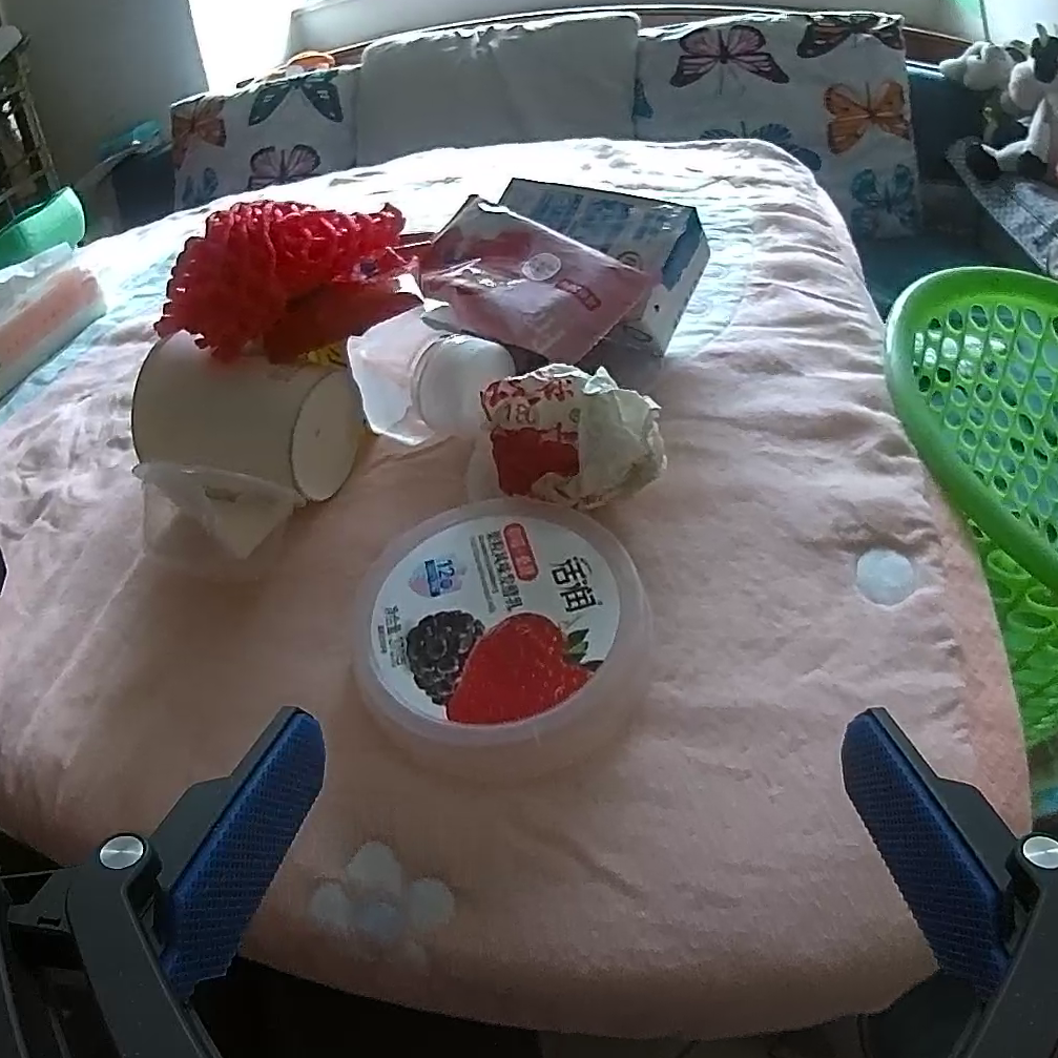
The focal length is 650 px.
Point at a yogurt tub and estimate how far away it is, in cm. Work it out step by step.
Pixel: (500, 637)
Edges: (354, 640), (651, 640)
Span in pixels = 651 - 354 = 297 px
True span ≈ 8.6 cm
Depth = focal length × true span / span in pixels = 650 × 8.6 / 297 = 18.8 cm
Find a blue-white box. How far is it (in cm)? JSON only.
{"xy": [631, 236], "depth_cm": 27.1}
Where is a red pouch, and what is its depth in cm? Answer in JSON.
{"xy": [538, 281], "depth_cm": 25.8}
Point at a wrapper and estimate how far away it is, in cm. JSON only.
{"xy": [567, 438], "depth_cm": 20.1}
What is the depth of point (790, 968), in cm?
12.8
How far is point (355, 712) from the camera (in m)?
0.18
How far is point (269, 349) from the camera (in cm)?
21.8
